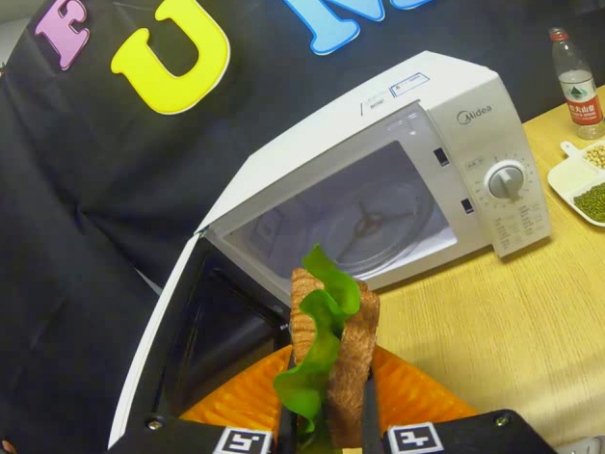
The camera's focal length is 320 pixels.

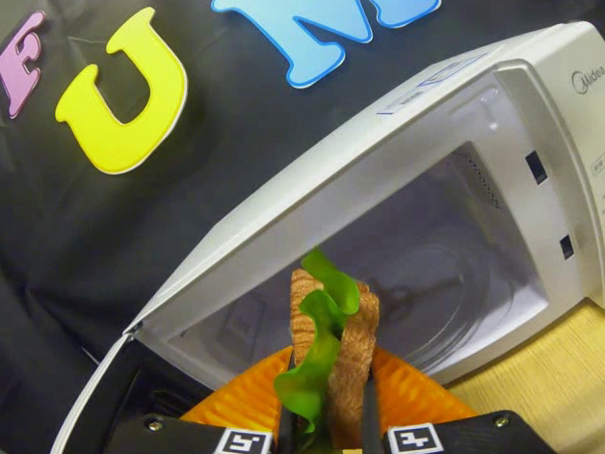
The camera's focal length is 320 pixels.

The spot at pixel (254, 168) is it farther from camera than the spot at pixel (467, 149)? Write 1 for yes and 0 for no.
1
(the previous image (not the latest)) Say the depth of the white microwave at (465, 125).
9.1 inches, roughly.
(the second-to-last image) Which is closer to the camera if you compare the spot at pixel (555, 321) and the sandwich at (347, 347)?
Should be the sandwich at (347, 347).
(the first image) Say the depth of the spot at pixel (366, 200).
I'd estimate 18.5 inches.
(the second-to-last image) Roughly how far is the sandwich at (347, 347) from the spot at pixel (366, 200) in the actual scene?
Roughly 14.9 inches in a straight line.
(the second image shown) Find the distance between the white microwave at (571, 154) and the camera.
About 4.5 inches from the camera.
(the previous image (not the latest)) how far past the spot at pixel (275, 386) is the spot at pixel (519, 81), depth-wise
Looks like 14.0 inches.
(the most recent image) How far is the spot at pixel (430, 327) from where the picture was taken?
Estimated at 10.1 inches.
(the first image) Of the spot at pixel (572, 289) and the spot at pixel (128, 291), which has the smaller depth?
The spot at pixel (572, 289).
